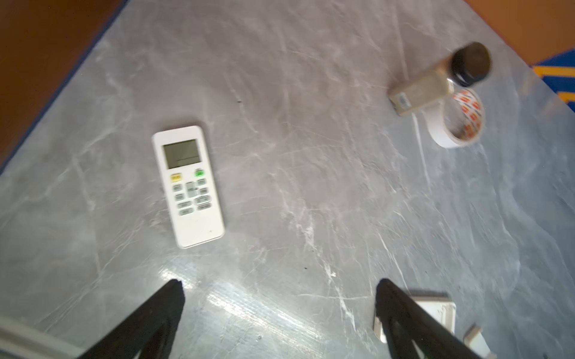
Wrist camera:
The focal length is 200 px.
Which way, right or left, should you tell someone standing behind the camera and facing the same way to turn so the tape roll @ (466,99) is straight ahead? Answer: right
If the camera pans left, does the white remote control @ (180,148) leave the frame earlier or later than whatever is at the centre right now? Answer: later
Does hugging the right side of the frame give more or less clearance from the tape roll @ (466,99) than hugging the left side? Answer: less
